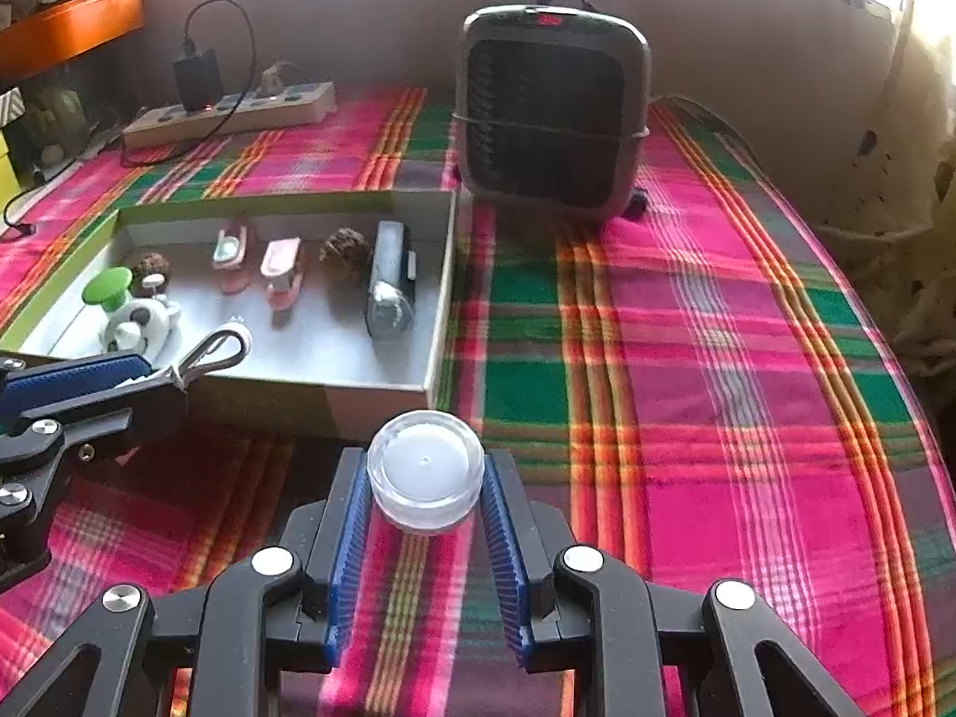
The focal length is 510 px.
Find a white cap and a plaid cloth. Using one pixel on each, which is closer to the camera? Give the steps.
White cap: at (426, 462), depth ≈ 11.4 cm
Plaid cloth: at (682, 376), depth ≈ 21.6 cm
Compare the depths: 11.4 < 21.6
Closer: white cap
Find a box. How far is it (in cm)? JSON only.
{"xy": [325, 388], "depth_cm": 18.3}
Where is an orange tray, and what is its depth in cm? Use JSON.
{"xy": [64, 31], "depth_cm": 42.2}
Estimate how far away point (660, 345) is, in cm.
23.1
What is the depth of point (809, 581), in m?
0.136
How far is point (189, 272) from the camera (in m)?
0.297
